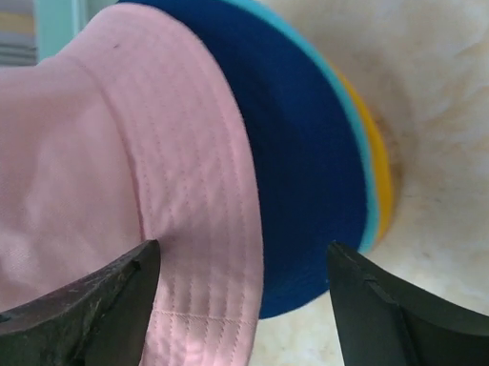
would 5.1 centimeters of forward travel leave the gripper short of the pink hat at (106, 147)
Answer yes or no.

no

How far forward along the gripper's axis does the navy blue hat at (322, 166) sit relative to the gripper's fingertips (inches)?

1.6 inches

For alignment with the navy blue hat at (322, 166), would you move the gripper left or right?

right

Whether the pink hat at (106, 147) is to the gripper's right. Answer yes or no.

no

